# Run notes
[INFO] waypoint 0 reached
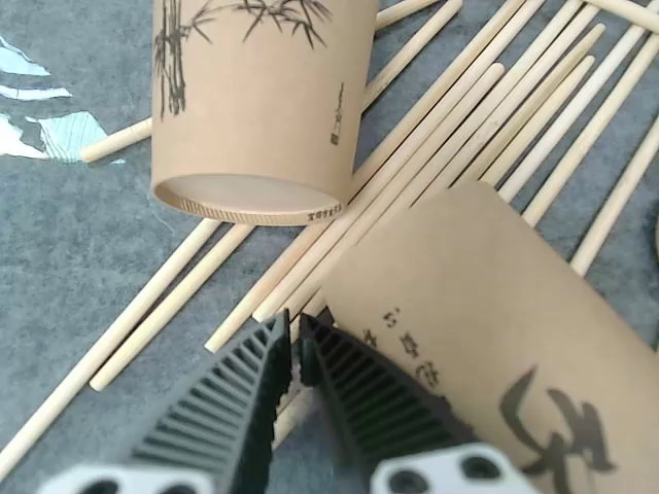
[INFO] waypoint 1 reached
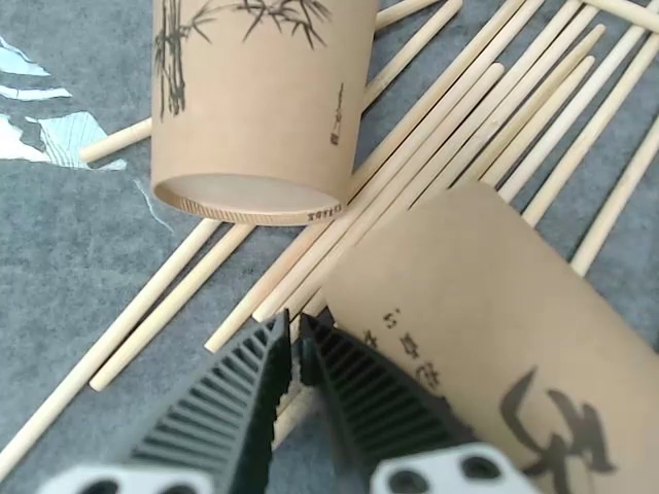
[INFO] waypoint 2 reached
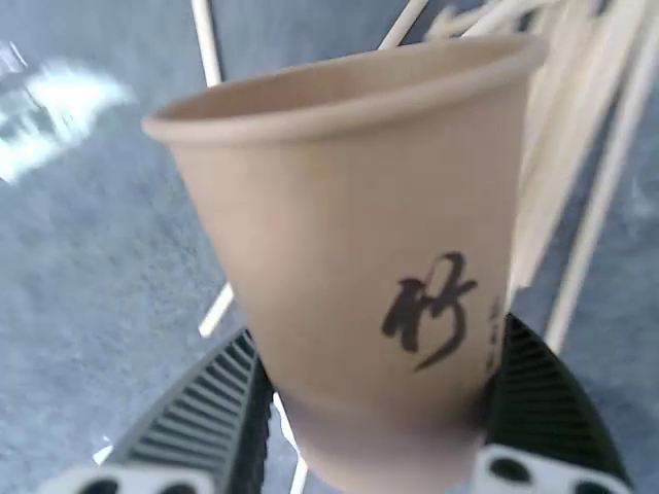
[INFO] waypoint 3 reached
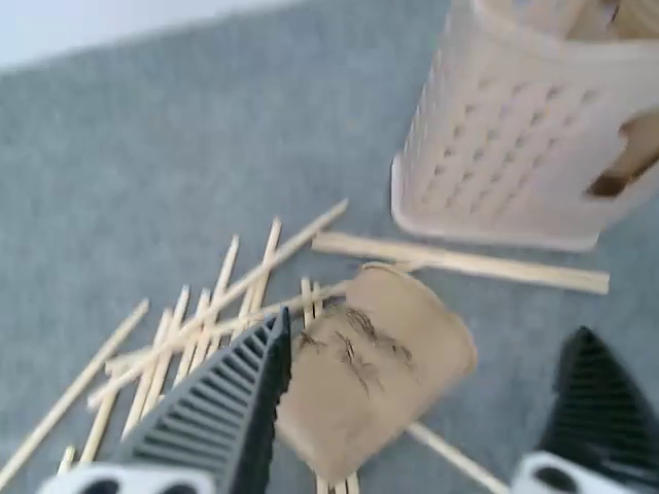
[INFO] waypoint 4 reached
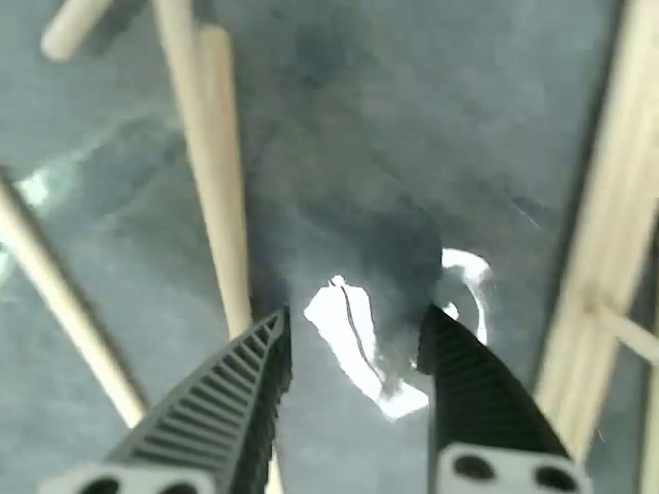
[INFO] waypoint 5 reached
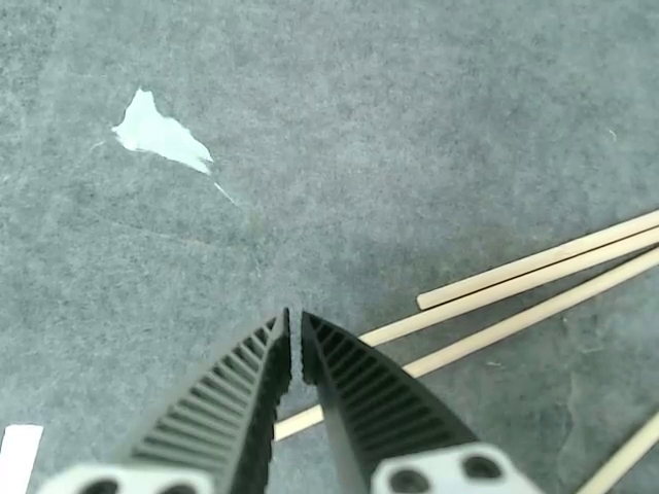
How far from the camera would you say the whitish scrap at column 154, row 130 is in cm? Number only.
15.7
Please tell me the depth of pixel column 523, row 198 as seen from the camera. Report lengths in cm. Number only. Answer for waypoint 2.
17.6
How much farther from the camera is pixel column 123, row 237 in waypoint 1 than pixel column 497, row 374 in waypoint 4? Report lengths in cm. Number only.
4.4
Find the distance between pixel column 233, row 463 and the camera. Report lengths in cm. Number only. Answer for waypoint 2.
7.9
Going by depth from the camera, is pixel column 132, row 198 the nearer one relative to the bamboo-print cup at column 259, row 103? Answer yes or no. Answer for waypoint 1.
no
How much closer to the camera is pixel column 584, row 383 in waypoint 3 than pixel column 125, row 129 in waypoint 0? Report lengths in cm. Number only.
4.7
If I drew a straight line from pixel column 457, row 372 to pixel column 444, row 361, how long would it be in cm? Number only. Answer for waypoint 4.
0.4
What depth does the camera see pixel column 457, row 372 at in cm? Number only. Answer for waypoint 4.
9.8
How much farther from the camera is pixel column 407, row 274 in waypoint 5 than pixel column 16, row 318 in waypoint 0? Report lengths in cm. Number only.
2.5
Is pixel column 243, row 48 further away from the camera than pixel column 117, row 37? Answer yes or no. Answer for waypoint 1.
no
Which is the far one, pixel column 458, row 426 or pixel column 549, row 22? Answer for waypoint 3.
pixel column 458, row 426
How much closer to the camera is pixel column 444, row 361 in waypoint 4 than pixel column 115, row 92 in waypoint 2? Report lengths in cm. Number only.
7.0
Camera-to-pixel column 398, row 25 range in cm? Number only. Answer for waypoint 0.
15.6
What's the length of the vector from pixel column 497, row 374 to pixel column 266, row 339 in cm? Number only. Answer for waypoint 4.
5.3
